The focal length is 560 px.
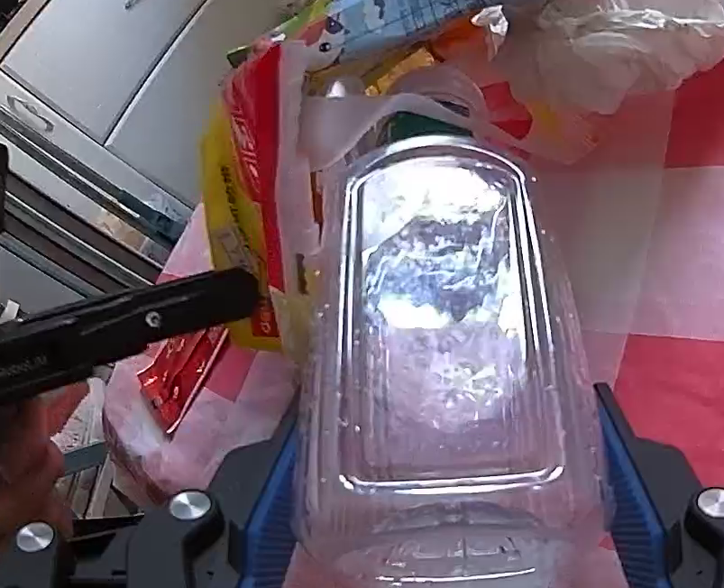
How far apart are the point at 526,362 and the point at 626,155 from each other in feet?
0.34

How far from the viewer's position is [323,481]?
0.335 feet

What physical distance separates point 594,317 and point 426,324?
0.07 meters

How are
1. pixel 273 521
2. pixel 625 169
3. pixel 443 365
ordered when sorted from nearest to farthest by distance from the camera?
pixel 273 521
pixel 443 365
pixel 625 169

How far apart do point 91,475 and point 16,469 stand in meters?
0.42

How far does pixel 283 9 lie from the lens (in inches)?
53.83

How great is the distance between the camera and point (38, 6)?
99.2cm

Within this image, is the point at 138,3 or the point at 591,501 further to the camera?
the point at 138,3

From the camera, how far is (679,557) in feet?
0.22

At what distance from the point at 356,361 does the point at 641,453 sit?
0.06 m

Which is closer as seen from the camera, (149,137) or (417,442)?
(417,442)

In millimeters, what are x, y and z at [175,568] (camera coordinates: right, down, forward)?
(-28, 39, 70)

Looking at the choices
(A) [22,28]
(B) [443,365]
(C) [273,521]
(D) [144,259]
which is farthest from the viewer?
(A) [22,28]

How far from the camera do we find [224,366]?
11.19 inches

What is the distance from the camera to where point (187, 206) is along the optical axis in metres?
1.34

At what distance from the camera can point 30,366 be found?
16.5cm

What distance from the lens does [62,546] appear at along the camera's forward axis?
0.246 ft

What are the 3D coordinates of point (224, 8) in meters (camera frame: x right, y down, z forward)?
(-0.397, -0.753, 1.329)

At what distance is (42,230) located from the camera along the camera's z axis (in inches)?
23.72

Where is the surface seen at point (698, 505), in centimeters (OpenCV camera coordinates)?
(5.0, 3.4, 7.0)

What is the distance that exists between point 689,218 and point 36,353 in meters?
0.22

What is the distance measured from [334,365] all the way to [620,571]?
8.7cm
